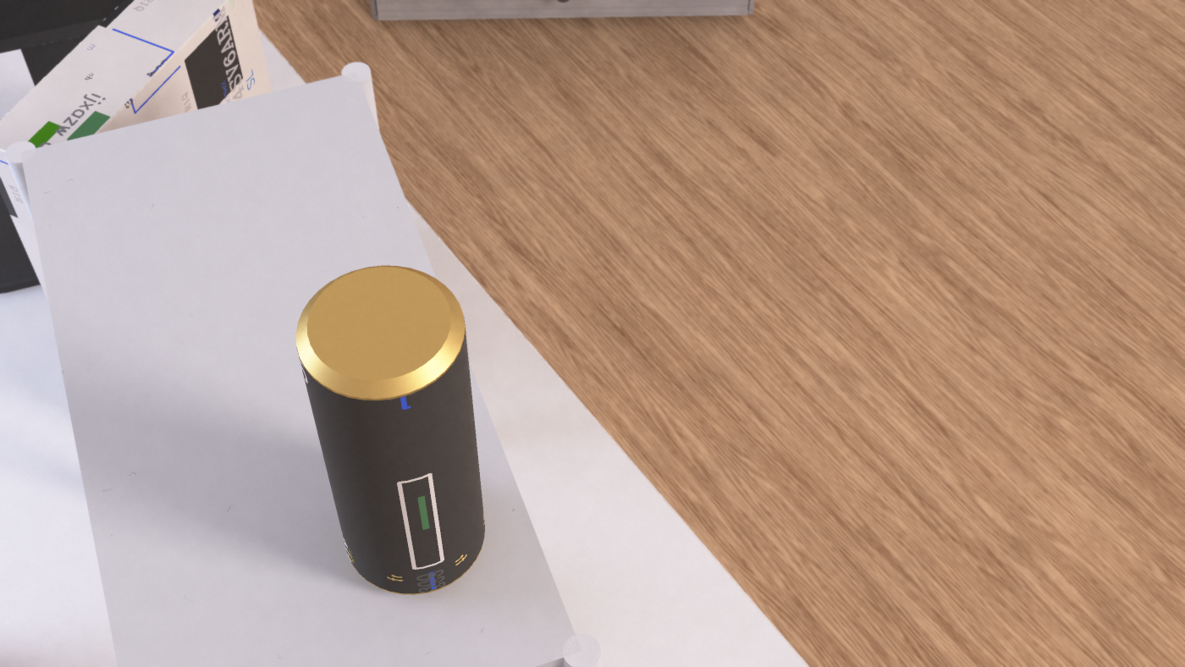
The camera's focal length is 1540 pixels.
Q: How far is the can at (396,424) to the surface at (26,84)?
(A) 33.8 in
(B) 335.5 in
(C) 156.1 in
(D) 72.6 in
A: A
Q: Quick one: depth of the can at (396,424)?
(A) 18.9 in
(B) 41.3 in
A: A
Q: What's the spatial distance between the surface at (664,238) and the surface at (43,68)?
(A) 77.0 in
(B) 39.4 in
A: B
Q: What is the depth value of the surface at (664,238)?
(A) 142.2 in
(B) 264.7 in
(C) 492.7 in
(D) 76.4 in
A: D
